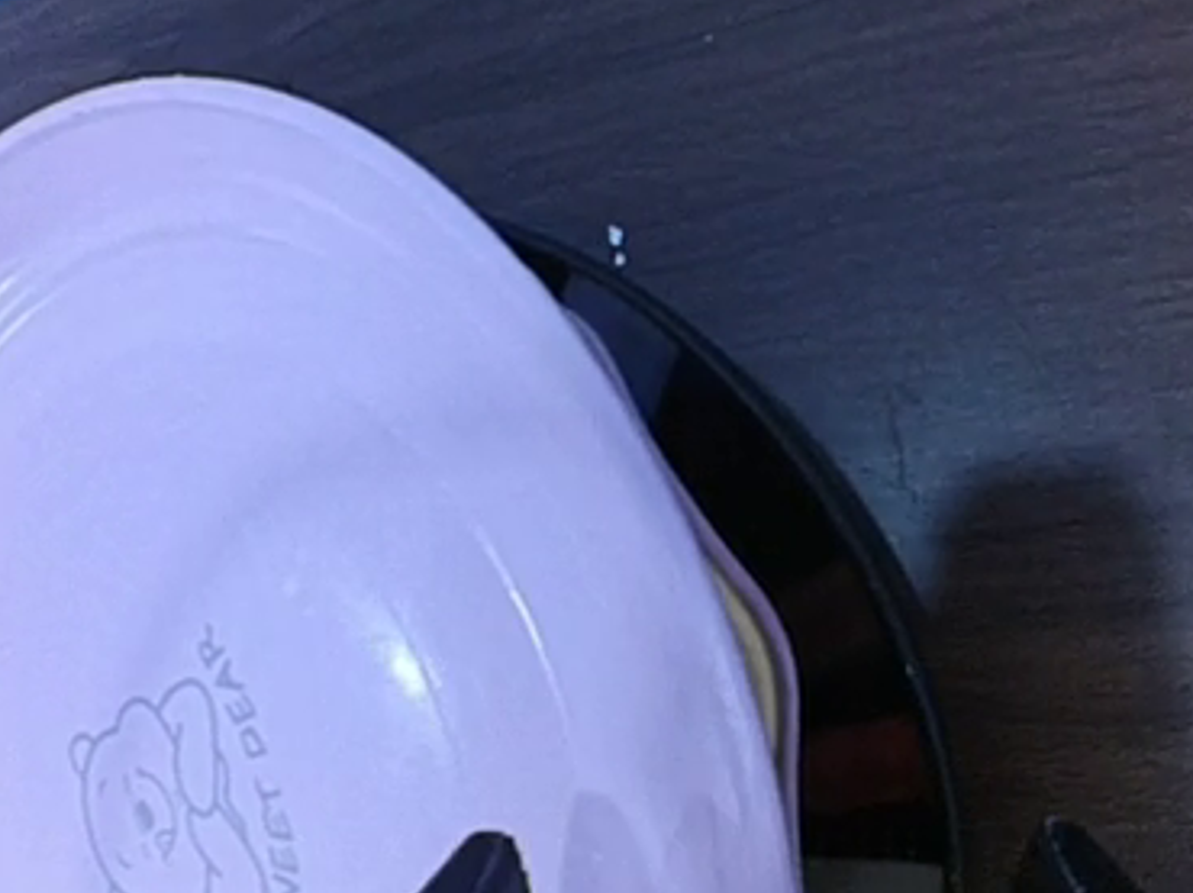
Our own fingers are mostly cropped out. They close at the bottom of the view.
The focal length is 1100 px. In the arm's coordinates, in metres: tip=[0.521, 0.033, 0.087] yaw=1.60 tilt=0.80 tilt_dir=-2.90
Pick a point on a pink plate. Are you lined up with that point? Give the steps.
Pink plate: at (233, 552)
Going straight down, the gripper lands at: (771, 888)
Gap right in the picture ≈ -0.072 m
Gap up in the picture ≈ 0.035 m
Picture right, in the arm's axes = (cos(yaw), sin(yaw)) = (cos(1.60), sin(1.60)) = (-0.029, 1.000)
Picture up, in the arm's axes = (-sin(yaw), cos(yaw)) = (-1.000, -0.029)
Move = gap right × picture right + gap up × picture up = -0.072 × (-0.029, 1.000) + 0.035 × (-1.000, -0.029) = (-0.033, -0.073) m
Target = tip + move = (0.521, 0.033) + (-0.033, -0.073) = (0.488, -0.040) m
Length of the move = √((-0.033)² + (-0.073)²) = 0.080 m
Lined up (within 0.02 m)? 0.080 ≥ 0.02, so no
